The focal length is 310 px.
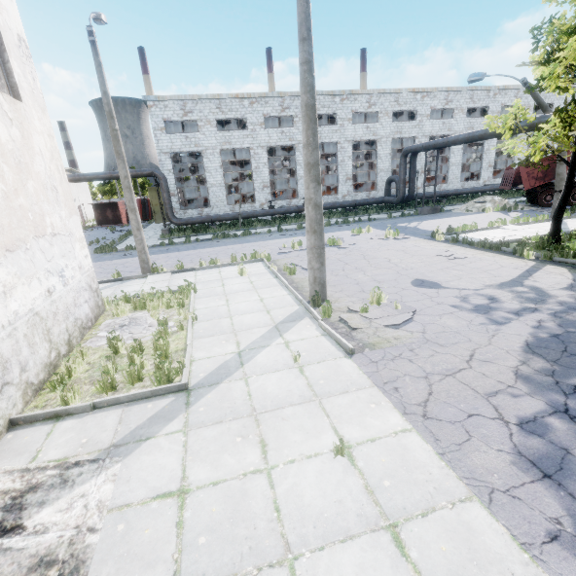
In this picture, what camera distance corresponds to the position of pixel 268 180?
31316mm

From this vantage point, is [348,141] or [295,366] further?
[348,141]

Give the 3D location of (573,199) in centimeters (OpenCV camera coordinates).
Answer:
(2029, -625, 2277)

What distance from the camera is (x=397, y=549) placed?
9.17 ft

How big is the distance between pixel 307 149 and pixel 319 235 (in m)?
2.11

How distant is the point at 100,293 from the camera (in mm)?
9408

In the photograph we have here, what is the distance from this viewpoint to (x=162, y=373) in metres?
5.42

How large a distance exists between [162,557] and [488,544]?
3000 mm

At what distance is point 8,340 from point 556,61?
52.6 feet

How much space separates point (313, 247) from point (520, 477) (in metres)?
6.10

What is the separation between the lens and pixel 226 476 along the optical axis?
11.9 feet

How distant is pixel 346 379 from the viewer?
527cm

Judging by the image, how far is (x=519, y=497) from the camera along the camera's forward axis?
3175 millimetres

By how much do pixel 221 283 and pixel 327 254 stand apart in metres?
5.52

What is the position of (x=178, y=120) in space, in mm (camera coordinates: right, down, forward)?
(-9790, -14950, 27869)

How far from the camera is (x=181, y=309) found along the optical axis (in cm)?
853

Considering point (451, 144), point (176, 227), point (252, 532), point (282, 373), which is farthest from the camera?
point (176, 227)

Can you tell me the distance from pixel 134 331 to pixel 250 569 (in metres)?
6.38

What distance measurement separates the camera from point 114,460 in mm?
3943

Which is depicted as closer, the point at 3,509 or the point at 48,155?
the point at 3,509

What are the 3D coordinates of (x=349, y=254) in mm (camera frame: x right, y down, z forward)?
(2780, -1515, 14207)

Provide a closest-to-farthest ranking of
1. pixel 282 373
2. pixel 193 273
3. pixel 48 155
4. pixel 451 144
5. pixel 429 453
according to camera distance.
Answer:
1. pixel 429 453
2. pixel 282 373
3. pixel 48 155
4. pixel 193 273
5. pixel 451 144

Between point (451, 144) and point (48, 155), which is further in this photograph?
point (451, 144)
